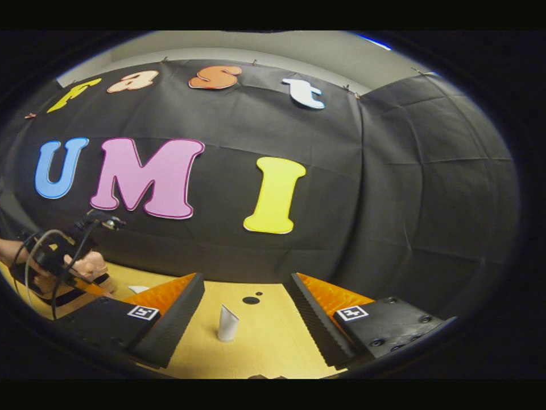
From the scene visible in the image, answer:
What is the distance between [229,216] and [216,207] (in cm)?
4.8

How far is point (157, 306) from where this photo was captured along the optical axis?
6.5cm

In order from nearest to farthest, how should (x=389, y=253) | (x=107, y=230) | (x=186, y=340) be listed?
1. (x=186, y=340)
2. (x=107, y=230)
3. (x=389, y=253)

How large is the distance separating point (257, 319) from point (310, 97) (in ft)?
2.960

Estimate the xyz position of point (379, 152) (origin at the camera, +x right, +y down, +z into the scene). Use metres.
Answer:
(0.502, -0.280, 0.622)

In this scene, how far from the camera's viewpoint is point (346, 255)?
0.679 m

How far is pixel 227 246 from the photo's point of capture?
1.714 feet

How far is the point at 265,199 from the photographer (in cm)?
52.9

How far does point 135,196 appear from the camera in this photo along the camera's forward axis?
0.391m

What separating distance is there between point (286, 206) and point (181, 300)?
19.28 inches

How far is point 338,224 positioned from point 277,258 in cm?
28.4

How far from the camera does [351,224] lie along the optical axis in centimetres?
67.1

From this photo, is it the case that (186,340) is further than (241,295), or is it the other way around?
(241,295)

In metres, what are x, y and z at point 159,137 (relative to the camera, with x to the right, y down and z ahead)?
(-0.323, -0.242, 0.388)

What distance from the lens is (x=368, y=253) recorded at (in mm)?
629

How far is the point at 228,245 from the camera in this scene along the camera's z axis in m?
0.524

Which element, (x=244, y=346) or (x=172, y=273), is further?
(x=172, y=273)

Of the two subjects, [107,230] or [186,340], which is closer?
[186,340]

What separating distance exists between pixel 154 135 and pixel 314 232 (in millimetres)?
654

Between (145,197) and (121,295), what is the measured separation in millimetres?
389

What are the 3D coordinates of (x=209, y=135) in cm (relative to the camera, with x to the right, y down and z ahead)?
(-17.7, -23.5, 44.0)

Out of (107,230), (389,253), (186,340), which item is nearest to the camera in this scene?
(186,340)

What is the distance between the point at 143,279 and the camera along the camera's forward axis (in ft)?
1.414
